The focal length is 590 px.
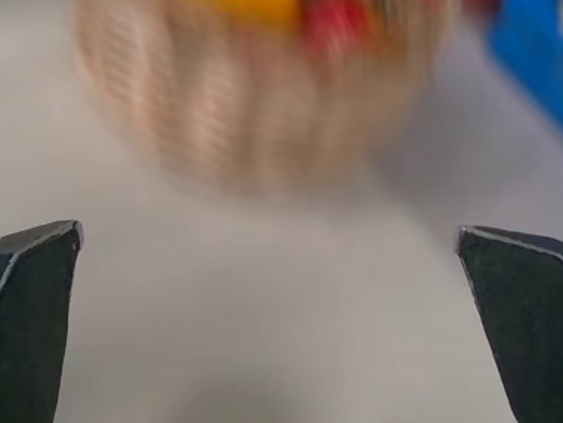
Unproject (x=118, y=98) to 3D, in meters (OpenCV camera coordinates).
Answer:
(-0.080, -0.056, 0.280)

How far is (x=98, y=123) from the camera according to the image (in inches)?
11.59

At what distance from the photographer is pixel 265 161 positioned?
0.275 meters

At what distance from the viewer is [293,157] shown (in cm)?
27.6

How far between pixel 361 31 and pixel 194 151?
11.4cm

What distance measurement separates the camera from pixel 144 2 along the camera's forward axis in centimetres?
22.5

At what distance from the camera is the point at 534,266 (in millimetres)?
86

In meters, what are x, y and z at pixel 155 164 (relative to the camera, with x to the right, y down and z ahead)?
(-0.064, -0.024, 0.293)

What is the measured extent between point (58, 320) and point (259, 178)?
0.203 metres

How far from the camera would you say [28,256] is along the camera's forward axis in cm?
7.3

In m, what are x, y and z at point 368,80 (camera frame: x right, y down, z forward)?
(0.036, -0.054, 0.243)

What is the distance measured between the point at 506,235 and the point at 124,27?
0.199 m

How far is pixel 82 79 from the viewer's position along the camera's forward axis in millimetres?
305

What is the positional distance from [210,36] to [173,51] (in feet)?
0.069

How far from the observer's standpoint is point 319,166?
0.293m

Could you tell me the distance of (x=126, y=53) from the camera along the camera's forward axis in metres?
0.254

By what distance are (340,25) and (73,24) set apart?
143 mm
